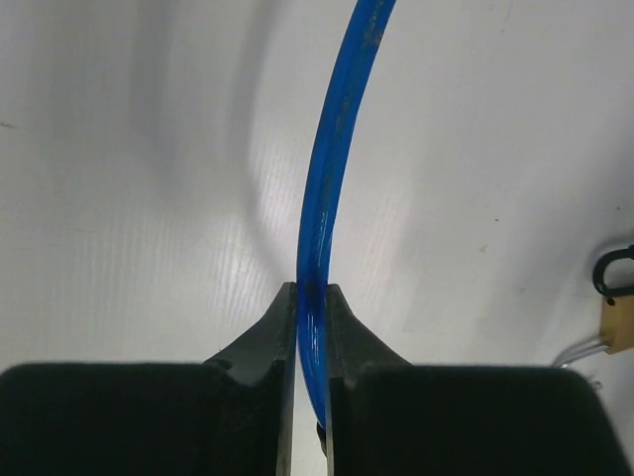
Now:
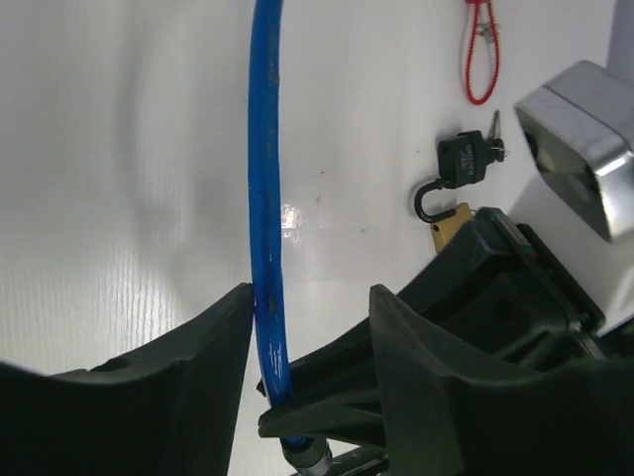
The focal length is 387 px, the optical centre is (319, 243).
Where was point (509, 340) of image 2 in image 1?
moved
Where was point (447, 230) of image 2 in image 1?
[626, 310]
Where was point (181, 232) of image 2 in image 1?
[332, 262]
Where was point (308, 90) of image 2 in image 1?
[510, 124]
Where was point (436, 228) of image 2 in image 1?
[611, 302]
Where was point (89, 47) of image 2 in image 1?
[289, 56]
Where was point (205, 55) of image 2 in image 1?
[406, 72]
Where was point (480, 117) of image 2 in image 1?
out of view
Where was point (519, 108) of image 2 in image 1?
moved
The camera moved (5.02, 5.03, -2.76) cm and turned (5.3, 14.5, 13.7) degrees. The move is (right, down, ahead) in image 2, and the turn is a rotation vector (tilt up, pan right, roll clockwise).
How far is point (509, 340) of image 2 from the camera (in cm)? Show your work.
Same point in image 1: it moved, so can't triangulate
Depth ≈ 12.2 cm
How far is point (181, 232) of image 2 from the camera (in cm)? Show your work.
Same point in image 1: (332, 262)
Lens distortion: small
With the camera's turn undone = (332, 262) rotated by (-5.3, -14.5, -13.7) degrees = (242, 307)
Shift in y = 307 - 232 = 75 px
Pixels from centre = 307 - 243 = 64 px
Depth = (focal length × move down - pixels from centre × move ahead) / shift = (387 × 5.03 - 64 × (-2.76)) / 75 = (1946.61 - (-176.64)) / 75 = 2123.25 / 75 = 28.3 cm
